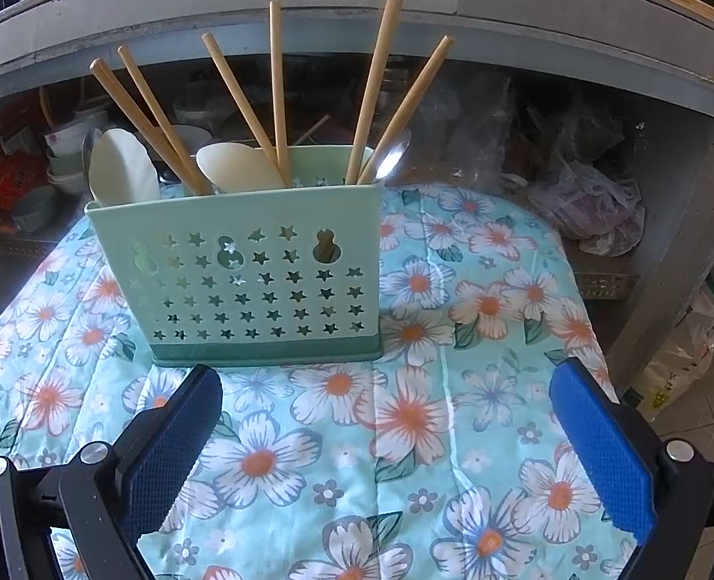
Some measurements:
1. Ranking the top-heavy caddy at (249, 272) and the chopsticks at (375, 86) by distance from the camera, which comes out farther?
top-heavy caddy
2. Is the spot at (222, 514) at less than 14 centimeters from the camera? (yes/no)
no
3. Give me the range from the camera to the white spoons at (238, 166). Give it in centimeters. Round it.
21
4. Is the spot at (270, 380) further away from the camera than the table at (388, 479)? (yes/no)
yes
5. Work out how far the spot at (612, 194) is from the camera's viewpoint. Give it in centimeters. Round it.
54
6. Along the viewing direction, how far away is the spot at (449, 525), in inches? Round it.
8
